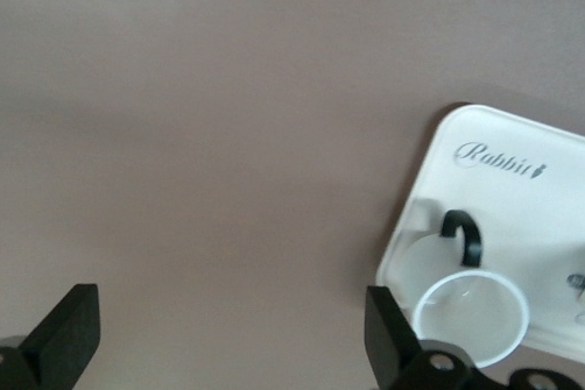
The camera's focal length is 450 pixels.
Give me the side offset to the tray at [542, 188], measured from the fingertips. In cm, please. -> 28 cm right
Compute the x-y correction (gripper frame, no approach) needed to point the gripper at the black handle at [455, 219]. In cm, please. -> 19 cm right, 3 cm down
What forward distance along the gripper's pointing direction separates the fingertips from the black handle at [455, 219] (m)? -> Around 0.24 m
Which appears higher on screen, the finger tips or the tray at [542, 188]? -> The tray at [542, 188]
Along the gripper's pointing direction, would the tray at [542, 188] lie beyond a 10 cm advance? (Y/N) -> Y
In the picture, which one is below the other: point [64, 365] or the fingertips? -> Point [64, 365]
